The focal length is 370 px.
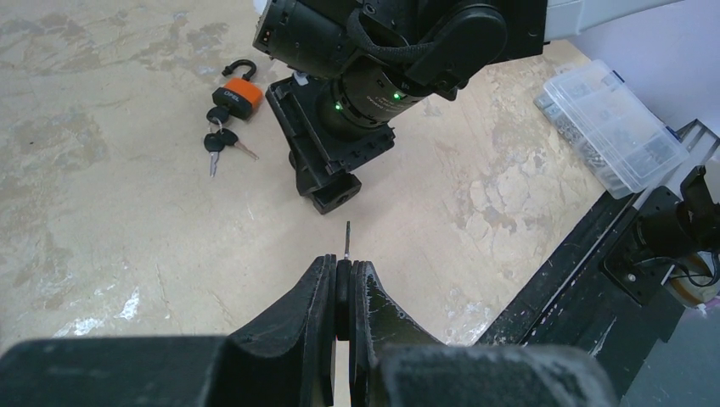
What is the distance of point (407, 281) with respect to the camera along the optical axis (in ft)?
1.34

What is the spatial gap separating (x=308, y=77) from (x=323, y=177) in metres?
0.09

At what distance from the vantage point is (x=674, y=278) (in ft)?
1.53

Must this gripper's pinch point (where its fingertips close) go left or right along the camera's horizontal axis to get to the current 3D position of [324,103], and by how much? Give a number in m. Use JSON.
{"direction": "left", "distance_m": 0.026}

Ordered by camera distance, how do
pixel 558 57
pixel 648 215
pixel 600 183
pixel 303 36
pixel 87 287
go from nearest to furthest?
pixel 303 36
pixel 87 287
pixel 648 215
pixel 600 183
pixel 558 57

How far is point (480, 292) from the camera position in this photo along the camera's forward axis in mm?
421

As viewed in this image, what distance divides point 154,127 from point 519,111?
50.2 centimetres

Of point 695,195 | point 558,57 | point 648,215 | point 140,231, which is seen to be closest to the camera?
point 140,231

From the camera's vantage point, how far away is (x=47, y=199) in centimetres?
36.4

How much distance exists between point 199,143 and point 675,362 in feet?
2.01

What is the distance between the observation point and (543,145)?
1.767 ft

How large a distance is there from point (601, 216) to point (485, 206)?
0.583 feet

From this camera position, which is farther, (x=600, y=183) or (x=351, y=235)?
(x=600, y=183)

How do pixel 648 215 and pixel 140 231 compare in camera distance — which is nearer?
pixel 140 231

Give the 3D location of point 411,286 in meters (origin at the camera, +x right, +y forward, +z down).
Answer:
(0.052, 0.406, 0.090)

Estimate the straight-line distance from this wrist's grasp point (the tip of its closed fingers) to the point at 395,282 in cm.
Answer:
26.6

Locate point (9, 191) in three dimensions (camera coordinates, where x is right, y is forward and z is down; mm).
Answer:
(-352, 360, -14)

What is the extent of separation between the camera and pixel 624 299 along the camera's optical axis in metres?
0.45

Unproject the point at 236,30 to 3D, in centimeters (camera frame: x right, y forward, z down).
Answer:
(-17.9, 50.6, -24.2)

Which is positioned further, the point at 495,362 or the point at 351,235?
the point at 351,235

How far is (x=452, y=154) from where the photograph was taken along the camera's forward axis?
0.49 metres

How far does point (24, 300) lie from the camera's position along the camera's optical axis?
325 mm

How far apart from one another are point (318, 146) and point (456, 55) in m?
0.16

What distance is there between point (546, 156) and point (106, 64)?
0.59 meters

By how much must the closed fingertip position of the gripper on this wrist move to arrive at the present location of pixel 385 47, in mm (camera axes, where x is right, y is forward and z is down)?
(19, 62, -115)

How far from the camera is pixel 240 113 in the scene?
435mm

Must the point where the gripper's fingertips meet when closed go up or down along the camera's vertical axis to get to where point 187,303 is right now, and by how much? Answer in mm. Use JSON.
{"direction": "down", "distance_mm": 71}
